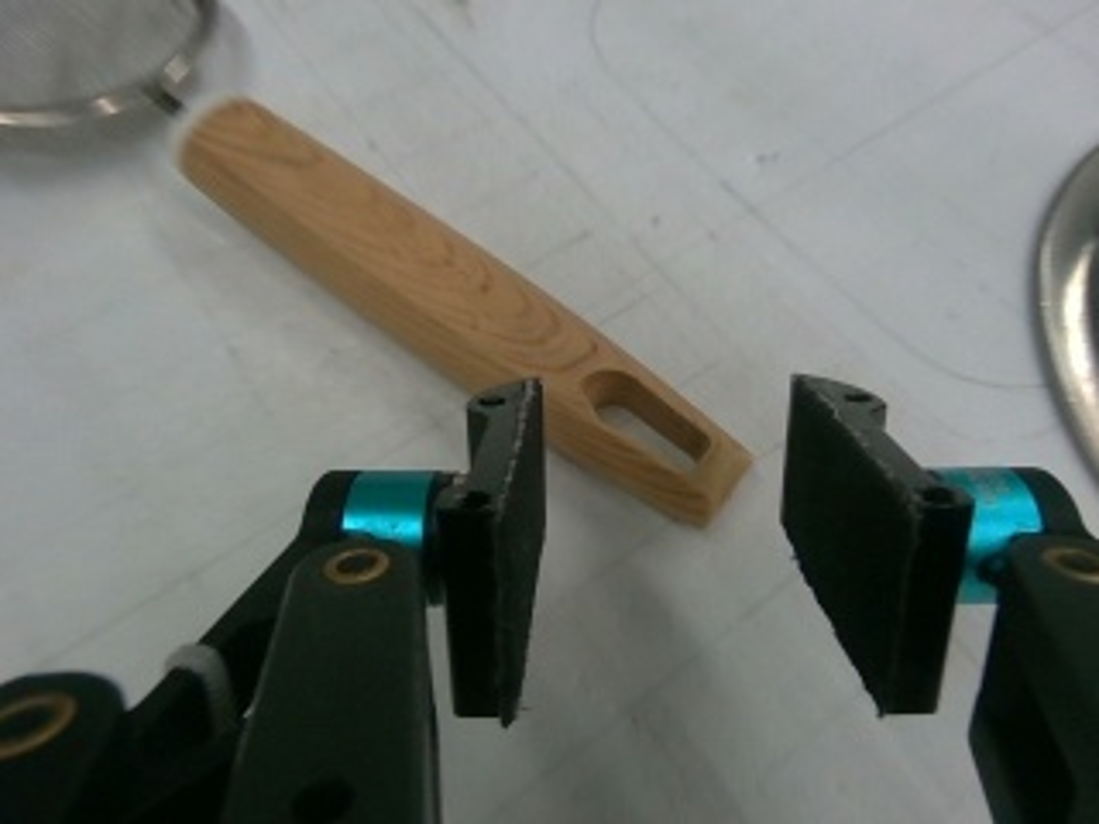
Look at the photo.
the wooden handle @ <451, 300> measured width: 22mm.
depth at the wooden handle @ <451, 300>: 128mm.
